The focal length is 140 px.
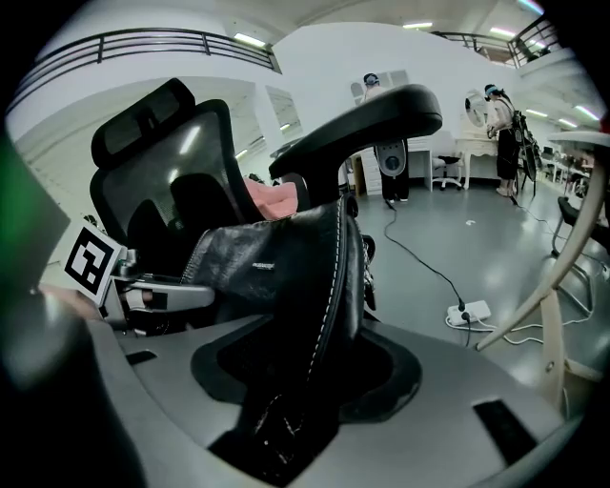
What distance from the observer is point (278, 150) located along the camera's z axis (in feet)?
5.234

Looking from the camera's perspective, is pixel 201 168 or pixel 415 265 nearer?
pixel 201 168

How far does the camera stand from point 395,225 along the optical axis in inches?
49.19

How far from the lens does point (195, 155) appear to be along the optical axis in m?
0.302

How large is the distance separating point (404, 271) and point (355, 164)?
5.965 ft

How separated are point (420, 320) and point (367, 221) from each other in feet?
3.754

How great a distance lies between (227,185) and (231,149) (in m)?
0.109

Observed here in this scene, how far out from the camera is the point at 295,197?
136.2 centimetres

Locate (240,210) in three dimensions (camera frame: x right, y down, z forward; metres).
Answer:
(-0.173, -0.094, 0.358)

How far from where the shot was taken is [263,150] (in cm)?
456.9

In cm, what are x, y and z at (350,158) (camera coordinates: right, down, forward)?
(66.8, -130.1, 191.7)

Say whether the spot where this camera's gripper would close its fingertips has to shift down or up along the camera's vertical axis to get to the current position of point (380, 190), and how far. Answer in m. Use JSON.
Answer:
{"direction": "up", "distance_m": 0.908}

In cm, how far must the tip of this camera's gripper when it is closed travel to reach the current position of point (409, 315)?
73.9

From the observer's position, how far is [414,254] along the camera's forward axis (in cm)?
86.5

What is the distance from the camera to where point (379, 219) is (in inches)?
56.09

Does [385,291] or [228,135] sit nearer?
[228,135]

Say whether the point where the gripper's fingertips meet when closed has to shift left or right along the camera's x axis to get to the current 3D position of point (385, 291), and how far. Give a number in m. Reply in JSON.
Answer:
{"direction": "right", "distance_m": 0.459}

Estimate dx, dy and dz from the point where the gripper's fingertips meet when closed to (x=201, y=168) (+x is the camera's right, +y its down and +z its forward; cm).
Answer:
(-27.5, -26.3, 20.6)

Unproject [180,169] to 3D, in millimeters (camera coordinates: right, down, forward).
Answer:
(-340, -208, 291)

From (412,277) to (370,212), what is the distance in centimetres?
109.7

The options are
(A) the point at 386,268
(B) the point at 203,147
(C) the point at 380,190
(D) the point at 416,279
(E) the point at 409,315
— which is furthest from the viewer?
(C) the point at 380,190

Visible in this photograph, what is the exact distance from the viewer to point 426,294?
23.91 inches

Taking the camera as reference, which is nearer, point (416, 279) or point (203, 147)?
point (203, 147)

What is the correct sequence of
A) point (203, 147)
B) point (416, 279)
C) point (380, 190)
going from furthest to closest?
point (380, 190), point (416, 279), point (203, 147)

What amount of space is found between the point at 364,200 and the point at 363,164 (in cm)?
57.3

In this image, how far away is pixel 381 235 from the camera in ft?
3.885

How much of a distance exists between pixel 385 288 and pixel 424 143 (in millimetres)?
2051
